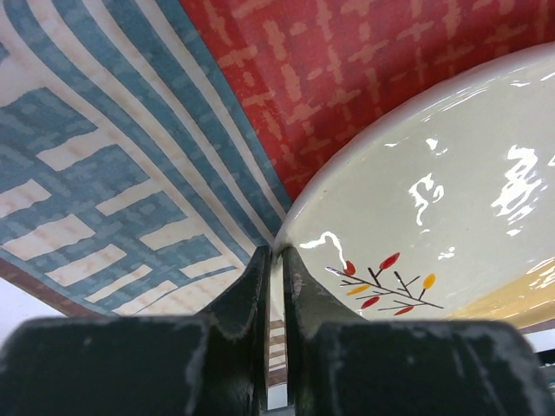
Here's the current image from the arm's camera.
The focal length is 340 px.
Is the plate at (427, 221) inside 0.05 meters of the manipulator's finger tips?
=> nope
